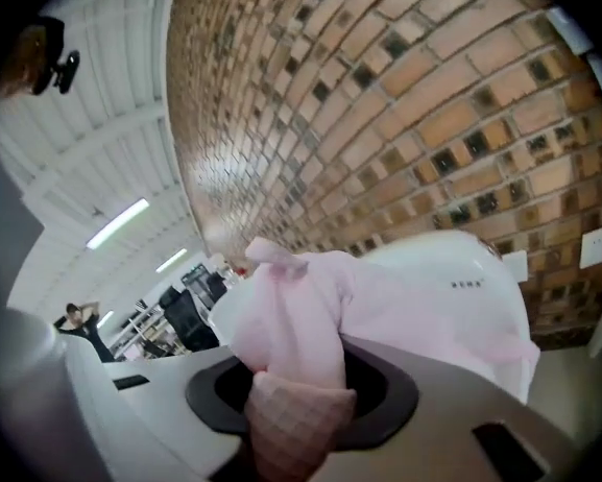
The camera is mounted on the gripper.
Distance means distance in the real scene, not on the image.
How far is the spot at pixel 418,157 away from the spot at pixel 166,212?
4232 millimetres.

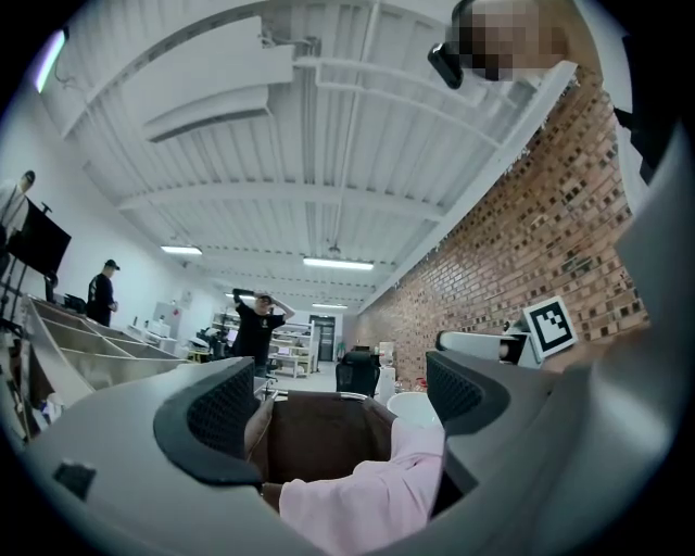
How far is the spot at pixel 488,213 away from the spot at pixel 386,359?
2593 millimetres.

